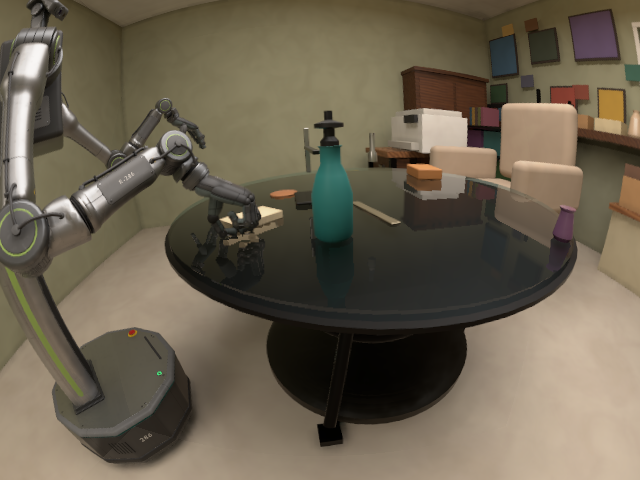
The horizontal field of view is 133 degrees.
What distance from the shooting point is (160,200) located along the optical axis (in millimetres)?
3133

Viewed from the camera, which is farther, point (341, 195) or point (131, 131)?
point (131, 131)

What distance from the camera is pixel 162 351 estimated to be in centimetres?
87.3

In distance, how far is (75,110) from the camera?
1.71 m

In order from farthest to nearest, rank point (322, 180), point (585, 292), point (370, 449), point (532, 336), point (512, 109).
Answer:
point (512, 109) > point (585, 292) > point (532, 336) > point (370, 449) > point (322, 180)

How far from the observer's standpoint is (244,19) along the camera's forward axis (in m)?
2.45

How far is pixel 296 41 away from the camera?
8.712 ft

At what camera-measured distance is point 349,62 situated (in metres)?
2.83

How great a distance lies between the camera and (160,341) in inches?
36.42

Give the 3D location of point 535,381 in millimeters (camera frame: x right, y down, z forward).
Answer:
(956, 628, 840)

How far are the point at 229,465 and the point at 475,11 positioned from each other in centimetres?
499.3

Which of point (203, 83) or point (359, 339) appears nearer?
point (359, 339)

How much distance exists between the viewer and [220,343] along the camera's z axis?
1.29 m

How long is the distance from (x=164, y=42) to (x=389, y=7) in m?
2.87

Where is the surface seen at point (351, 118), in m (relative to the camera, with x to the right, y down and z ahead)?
(0.382, -1.472, 3.099)

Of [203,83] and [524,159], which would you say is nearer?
[524,159]

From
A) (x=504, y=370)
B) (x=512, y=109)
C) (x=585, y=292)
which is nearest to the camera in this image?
(x=504, y=370)

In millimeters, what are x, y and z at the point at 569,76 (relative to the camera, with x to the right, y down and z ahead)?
(2712, -1778, 1716)

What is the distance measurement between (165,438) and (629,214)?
3079 millimetres

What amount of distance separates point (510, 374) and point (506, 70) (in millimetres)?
3700

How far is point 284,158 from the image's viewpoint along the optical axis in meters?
3.18

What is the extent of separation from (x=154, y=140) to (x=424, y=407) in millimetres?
3661

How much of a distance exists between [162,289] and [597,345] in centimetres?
285.0
